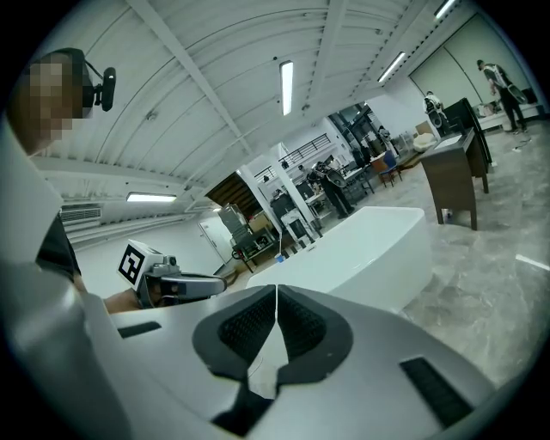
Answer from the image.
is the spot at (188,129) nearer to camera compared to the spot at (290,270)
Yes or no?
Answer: No.
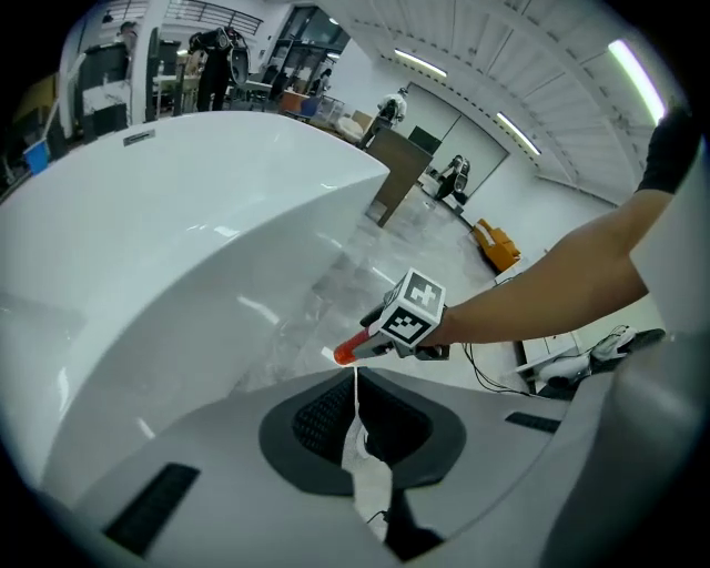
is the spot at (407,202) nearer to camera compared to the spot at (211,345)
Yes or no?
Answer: No.
